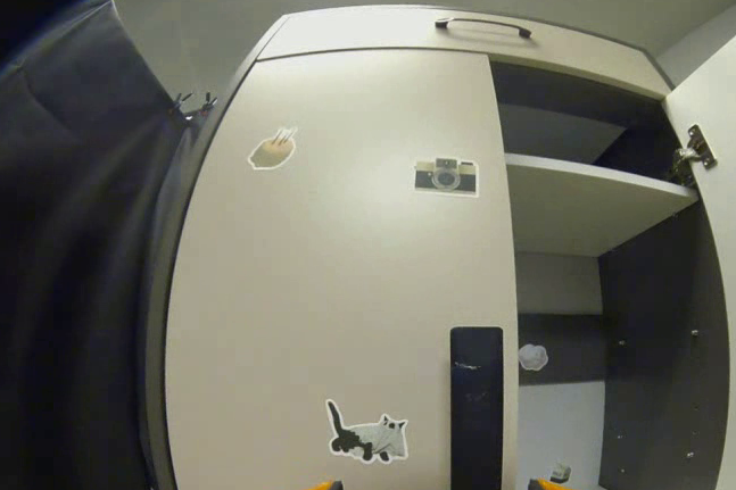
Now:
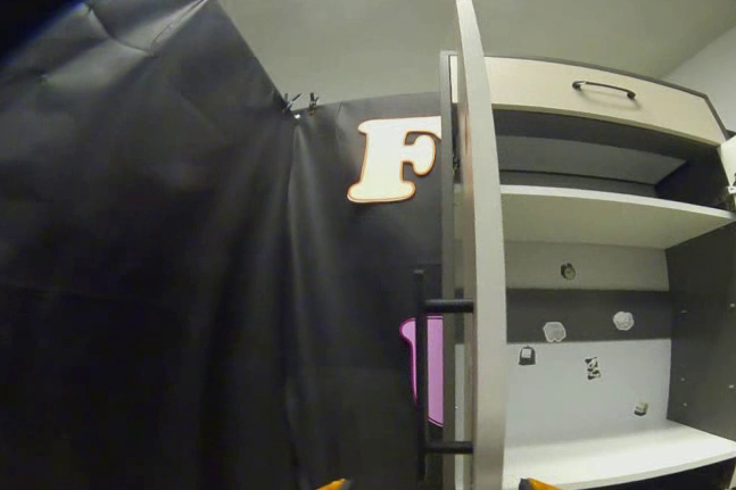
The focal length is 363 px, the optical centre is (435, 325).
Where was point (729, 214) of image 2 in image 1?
[686, 190]
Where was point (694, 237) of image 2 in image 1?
[637, 234]
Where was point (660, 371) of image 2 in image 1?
[588, 425]
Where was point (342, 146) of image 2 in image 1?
hidden
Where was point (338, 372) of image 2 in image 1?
hidden
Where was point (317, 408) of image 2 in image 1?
hidden
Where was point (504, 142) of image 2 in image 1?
hidden
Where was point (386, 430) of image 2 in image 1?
hidden
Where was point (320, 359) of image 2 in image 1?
hidden
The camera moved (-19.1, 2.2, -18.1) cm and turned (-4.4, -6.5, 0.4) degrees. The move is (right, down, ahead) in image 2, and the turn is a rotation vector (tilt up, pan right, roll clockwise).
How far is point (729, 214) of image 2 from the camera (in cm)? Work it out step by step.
Match in image 1: (686, 190)
Lens distortion: too large to triangulate
Depth by eye ~ 43.8 cm
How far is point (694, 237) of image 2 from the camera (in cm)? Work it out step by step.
Match in image 1: (637, 234)
Lens distortion: too large to triangulate
Depth by eye ~ 56.8 cm
